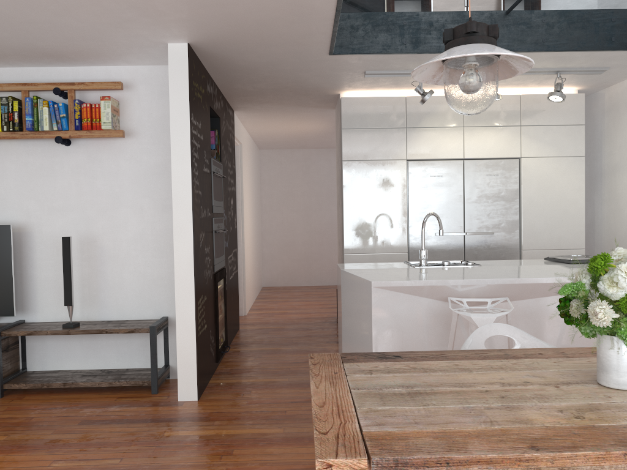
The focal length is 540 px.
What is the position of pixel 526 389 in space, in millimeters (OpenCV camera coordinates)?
(675, 489, 1717)

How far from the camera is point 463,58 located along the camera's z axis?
5.39 feet

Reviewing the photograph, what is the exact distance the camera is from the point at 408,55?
13.7 feet

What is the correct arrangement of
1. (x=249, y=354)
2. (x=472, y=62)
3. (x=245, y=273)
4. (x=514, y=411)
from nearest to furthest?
(x=514, y=411) < (x=472, y=62) < (x=249, y=354) < (x=245, y=273)

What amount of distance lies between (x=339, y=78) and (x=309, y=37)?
1139mm

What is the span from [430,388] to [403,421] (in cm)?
30

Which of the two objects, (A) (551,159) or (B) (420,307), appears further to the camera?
(A) (551,159)

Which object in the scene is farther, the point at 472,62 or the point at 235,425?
the point at 235,425

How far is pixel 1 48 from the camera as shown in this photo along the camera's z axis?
3798mm

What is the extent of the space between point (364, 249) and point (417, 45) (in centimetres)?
204

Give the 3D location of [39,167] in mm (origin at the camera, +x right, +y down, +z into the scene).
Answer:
(-2172, -536, 4305)

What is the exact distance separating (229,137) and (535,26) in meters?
3.13

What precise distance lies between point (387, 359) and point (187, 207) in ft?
7.11

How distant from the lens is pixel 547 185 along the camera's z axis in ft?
17.6

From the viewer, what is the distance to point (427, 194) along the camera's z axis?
5.35 m

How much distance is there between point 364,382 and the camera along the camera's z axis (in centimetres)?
182

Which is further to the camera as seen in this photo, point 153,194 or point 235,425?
point 153,194

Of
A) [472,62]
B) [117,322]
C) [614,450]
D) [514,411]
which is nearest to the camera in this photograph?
[614,450]

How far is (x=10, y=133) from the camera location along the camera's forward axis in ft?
13.6

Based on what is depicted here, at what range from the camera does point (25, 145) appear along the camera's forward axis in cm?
430

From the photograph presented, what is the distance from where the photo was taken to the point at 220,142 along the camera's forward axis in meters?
5.15

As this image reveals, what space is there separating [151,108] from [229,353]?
2.35m

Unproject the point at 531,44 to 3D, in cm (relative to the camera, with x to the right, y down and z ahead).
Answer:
(164, -143, 409)
